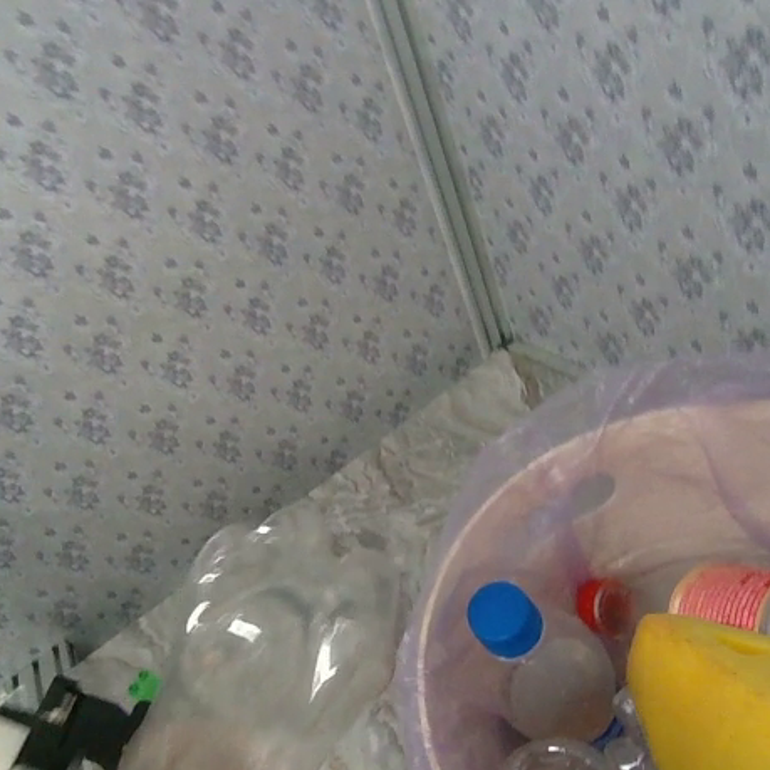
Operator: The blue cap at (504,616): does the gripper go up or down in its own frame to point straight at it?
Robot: down
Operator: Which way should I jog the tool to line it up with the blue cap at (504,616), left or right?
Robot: right
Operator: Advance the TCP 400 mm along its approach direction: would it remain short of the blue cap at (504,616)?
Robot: no
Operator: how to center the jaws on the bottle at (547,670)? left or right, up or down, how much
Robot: 112 mm right, 167 mm down
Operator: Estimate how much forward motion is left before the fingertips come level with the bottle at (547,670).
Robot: 149 mm
